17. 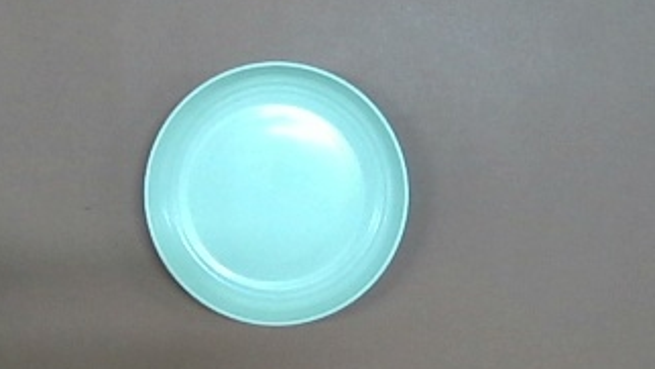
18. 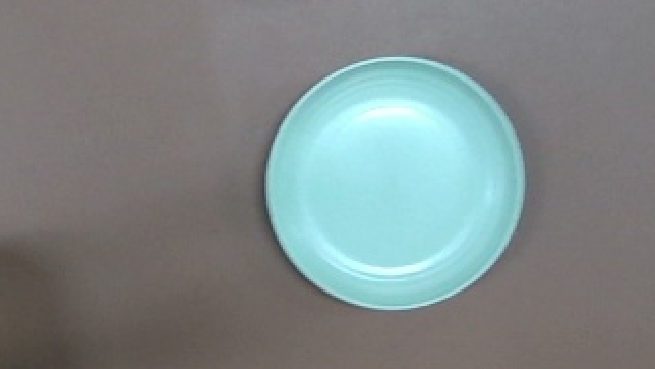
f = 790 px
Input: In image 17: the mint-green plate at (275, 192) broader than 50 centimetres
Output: no
